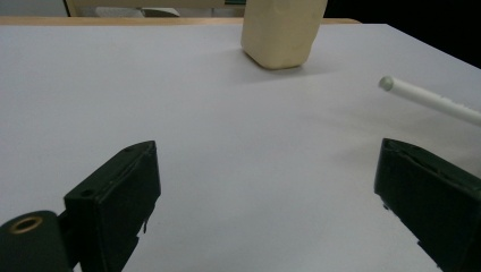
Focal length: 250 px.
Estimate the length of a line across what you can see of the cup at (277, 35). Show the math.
Physical size ≈ 9.8 cm
Edge pixels: (242, 35), (315, 35)
Apparent size = 315 - 242 = 73 px
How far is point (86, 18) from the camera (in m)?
0.410
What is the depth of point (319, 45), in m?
0.439
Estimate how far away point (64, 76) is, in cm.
26.0
